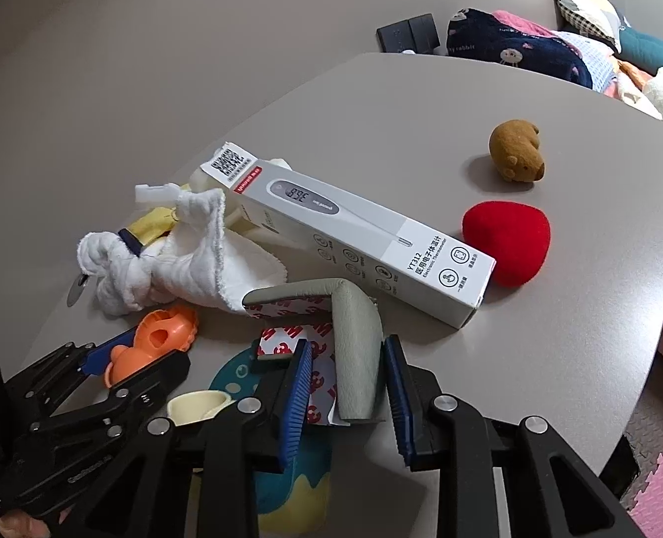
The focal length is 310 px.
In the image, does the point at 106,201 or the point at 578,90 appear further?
the point at 106,201

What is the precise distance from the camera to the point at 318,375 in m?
0.121

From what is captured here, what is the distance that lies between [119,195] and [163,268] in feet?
0.893

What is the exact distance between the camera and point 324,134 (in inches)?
11.03

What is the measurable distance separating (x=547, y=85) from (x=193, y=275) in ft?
1.259

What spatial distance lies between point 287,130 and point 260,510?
34.3cm

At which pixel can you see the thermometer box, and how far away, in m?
(357,239), 0.132 m

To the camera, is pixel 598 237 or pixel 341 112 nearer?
pixel 598 237

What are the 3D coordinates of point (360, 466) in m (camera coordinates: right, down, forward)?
(0.011, 0.083, 0.109)

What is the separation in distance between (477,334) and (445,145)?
0.509ft

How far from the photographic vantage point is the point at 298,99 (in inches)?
14.83

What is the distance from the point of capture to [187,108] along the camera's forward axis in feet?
1.111

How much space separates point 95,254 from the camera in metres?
0.199

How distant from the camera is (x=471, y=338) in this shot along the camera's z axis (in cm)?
12.5

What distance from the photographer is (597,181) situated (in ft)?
0.472

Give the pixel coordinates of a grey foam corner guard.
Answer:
(354, 348)

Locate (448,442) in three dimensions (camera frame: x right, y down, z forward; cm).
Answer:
(2.9, 4.4, 6.4)

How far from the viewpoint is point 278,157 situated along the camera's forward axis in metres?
0.283

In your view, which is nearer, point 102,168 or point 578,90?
point 578,90
